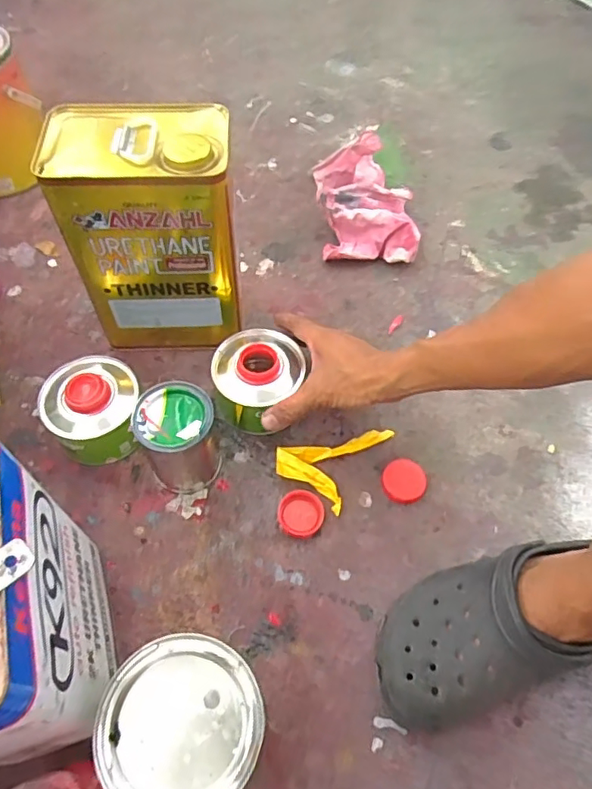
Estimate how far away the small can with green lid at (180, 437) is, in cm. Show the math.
Endpoints: (176, 380), (176, 493)
Physical size ≈ 11.4 cm
Apparent size = 493 - 380 = 113 px
Focal length ≈ 560 px
Distance = focal length * physical size / apparent size = 560 * 11.4 / 113 = 56.5 cm
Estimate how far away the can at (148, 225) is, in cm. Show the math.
Endpoints: (136, 105), (136, 348)
Physical size ≈ 26.5 cm
Apparent size = 348 - 105 = 243 px
Distance = focal length * physical size / apparent size = 560 * 26.5 / 243 = 61.1 cm
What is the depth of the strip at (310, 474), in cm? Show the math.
Endpoints: (391, 430), (333, 514)
Physical size ≈ 11.0 cm
Apparent size = sqrt((391 - 333)^2 + (514 - 430)^2) = 102 px
Distance = focal length * physical size / apparent size = 560 * 11.0 / 102 = 60.4 cm
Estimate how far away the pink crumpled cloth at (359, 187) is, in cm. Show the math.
Endpoints: (368, 127), (368, 260)
Physical size ≈ 18.4 cm
Apparent size = 260 - 127 = 133 px
Distance = focal length * physical size / apparent size = 560 * 18.4 / 133 = 77.5 cm
